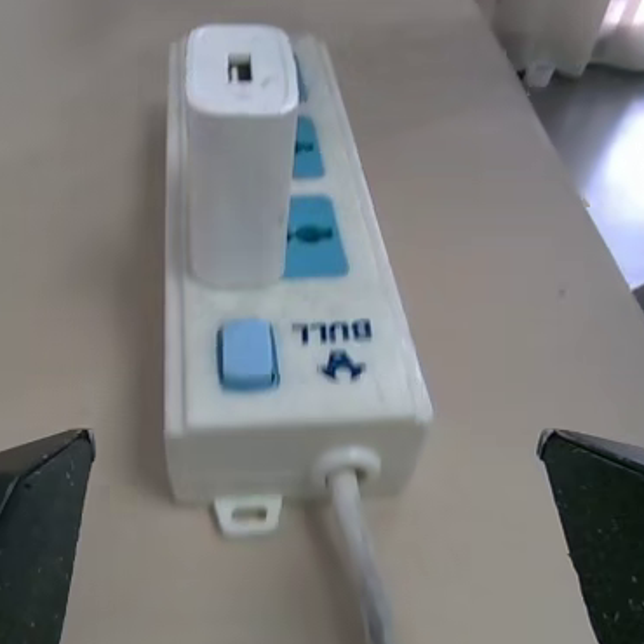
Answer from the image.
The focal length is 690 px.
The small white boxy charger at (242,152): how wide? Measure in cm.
2.4 centimeters wide.
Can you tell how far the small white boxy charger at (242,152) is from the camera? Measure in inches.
Close to 5.4 inches.
